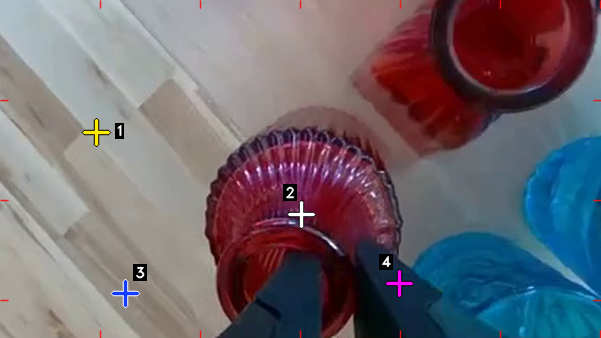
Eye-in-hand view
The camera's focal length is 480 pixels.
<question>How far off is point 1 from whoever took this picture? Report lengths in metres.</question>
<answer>0.386</answer>
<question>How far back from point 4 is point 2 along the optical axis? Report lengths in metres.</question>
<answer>0.028</answer>
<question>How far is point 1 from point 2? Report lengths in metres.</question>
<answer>0.327</answer>
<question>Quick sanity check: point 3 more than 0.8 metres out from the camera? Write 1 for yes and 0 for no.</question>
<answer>0</answer>
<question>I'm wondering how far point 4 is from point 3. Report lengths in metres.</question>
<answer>0.364</answer>
